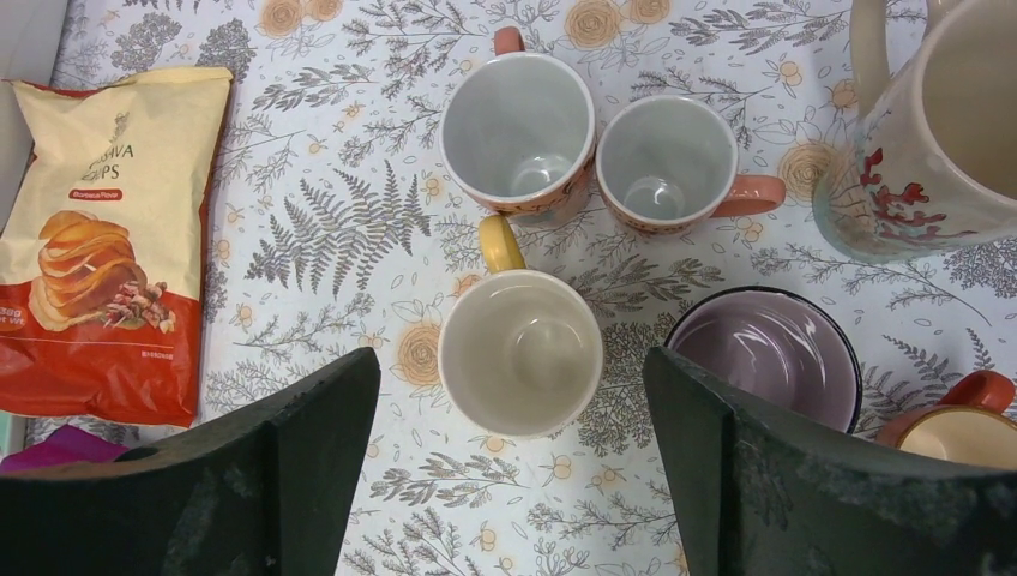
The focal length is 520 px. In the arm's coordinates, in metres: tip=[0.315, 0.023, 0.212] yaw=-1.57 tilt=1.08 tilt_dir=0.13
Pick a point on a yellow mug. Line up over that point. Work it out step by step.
Yellow mug: pixel (521, 345)
Spot straight below the gripper: (582, 377)
Gap right in the picture ≈ -0.040 m
Gap up in the picture ≈ 0.021 m
Picture right, in the arm's axes = (cos(yaw), sin(yaw)) = (cos(-1.57), sin(-1.57)) = (0.001, -1.000)
Picture up, in the arm's axes = (-sin(yaw), cos(yaw)) = (1.000, 0.001)
Move = gap right × picture right + gap up × picture up = -0.040 × (0.001, -1.000) + 0.021 × (1.000, 0.001) = (0.021, 0.040) m
New position = tip + move = (0.315, 0.023) + (0.021, 0.040) = (0.336, 0.063) m
Distance to move = √(0.021² + 0.040²) = 0.045 m
Already lined up (within 0.02 m)? 0.045 ≥ 0.02, so no
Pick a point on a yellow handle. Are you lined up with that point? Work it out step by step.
Yellow handle: pixel (499, 246)
Spot straight below the gripper: (582, 377)
Gap right in the picture ≈ -0.030 m
Gap up in the picture ≈ 0.063 m
Picture right, in the arm's axes = (cos(yaw), sin(yaw)) = (cos(-1.57), sin(-1.57)) = (0.001, -1.000)
Picture up, in the arm's axes = (-sin(yaw), cos(yaw)) = (1.000, 0.001)
Move = gap right × picture right + gap up × picture up = -0.030 × (0.001, -1.000) + 0.063 × (1.000, 0.001) = (0.063, 0.030) m
New position = tip + move = (0.315, 0.023) + (0.063, 0.030) = (0.378, 0.053) m
Distance to move = √(0.063² + 0.030²) = 0.070 m
Lined up (within 0.02 m)? 0.070 ≥ 0.02, so no
